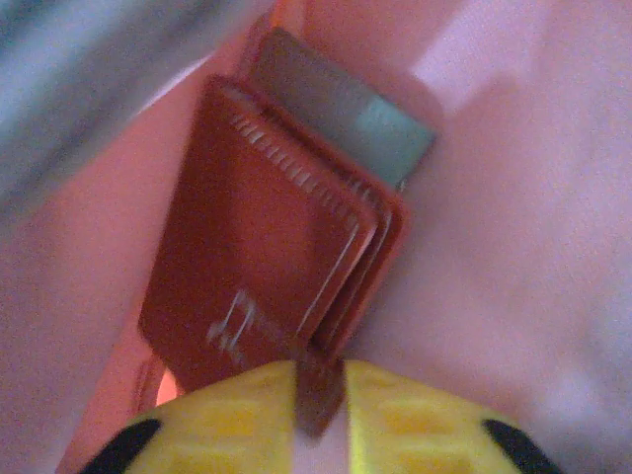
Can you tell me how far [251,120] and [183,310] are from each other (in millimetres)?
57

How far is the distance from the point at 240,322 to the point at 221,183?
3.6 centimetres

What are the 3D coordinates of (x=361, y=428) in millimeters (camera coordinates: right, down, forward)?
(7, 32, 63)

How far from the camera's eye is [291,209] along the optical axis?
91mm

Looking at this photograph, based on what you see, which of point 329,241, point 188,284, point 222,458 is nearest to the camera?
point 222,458

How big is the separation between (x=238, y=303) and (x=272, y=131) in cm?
4.4

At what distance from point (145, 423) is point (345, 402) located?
46 millimetres

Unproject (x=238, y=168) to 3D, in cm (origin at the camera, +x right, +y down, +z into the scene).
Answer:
(-2.1, -1.6, 9.7)

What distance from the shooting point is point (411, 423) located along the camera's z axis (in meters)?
0.07

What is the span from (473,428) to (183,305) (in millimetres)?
81

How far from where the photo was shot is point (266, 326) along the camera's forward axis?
0.10 meters

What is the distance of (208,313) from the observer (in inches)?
4.14

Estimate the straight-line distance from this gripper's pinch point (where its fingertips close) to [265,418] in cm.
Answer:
3.0

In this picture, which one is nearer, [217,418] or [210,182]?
[217,418]

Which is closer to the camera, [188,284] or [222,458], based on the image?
[222,458]

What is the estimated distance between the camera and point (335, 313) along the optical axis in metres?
0.09

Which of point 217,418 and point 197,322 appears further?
point 197,322

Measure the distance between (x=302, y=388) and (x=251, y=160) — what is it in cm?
5.6

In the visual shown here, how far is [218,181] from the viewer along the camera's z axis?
0.329 feet

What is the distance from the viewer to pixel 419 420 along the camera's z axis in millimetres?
72

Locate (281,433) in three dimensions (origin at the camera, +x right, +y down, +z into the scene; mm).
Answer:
(-6, 34, 65)

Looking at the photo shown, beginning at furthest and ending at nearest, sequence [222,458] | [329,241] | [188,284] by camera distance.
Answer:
[188,284] > [329,241] > [222,458]

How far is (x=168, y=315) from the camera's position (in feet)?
0.37

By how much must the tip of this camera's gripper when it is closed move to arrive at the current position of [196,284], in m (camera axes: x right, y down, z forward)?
(-0.035, -0.021, 0.014)

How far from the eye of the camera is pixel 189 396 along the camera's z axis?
7.2cm
